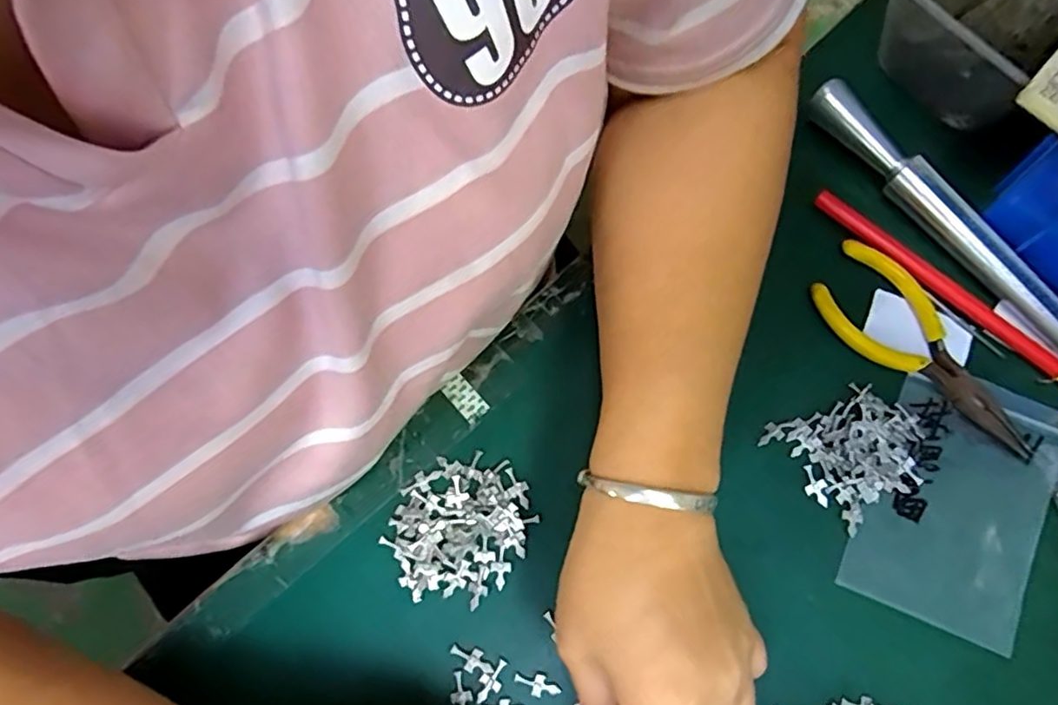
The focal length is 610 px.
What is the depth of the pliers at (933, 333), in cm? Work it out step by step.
Edges: (809, 287), (1032, 455)
True size across the view: about 14.1 cm
Apparent size = sqrt((1032 - 809)^2 + (455 - 287)^2) = 279 px
Distance = focal length * true size / apparent size = 610 * 14.1 / 279 = 30.8 cm
